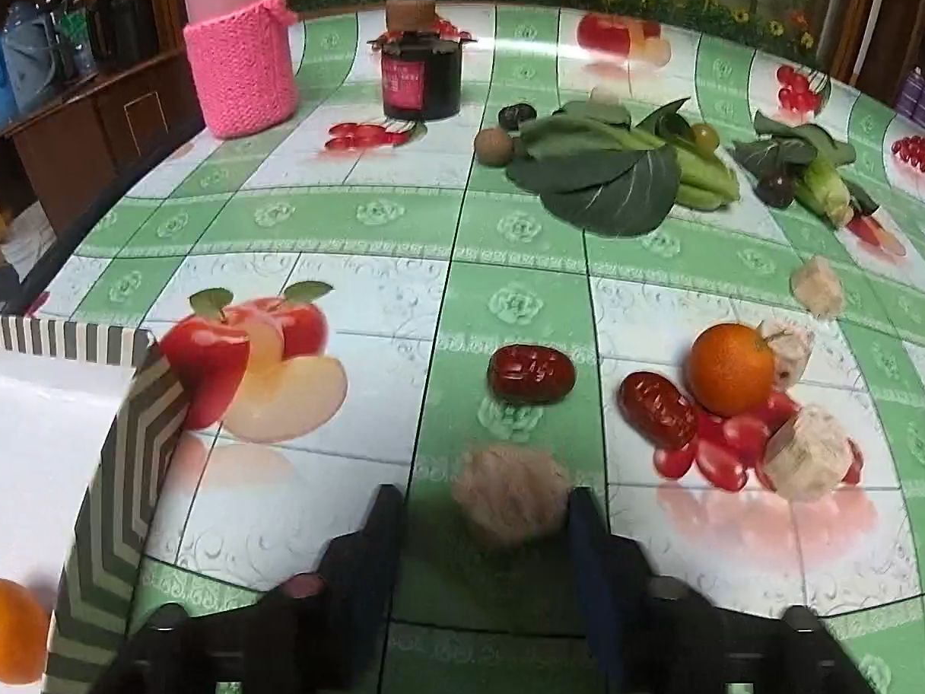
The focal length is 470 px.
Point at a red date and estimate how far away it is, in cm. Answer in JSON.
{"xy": [532, 373], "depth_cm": 14.0}
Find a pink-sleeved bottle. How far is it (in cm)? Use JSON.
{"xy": [238, 44], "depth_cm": 22.0}
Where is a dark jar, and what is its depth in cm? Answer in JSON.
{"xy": [422, 78], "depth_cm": 26.0}
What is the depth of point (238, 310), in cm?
17.2
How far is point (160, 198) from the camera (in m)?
0.23
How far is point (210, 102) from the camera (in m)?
0.25
